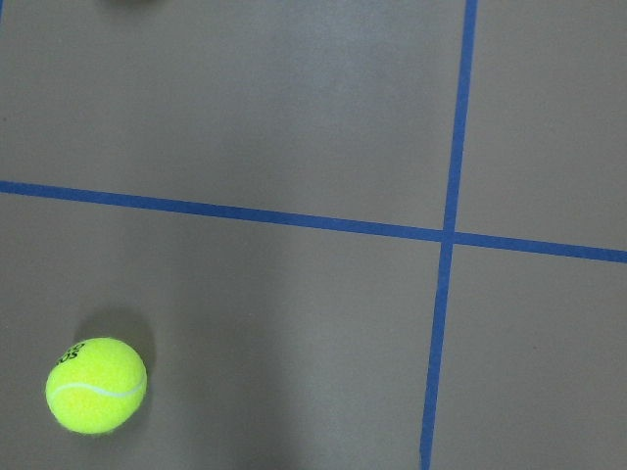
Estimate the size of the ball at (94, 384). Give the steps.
Real size ≈ 6.4 cm
Endpoints: (64, 354), (127, 417)
Size in the image = sqrt((127 - 64)^2 + (417 - 354)^2) = 89 px
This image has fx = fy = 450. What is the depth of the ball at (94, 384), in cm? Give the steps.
Depth = focal length * real size / size in the image = 450 * 6.4 / 89 = 32.4 cm
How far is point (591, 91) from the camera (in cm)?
38.2
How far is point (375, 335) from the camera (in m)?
0.379
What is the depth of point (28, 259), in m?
0.378
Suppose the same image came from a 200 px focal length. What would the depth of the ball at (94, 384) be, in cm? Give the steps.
Depth = focal length * real size / size in the image = 200 * 6.4 / 89 = 14.4 cm
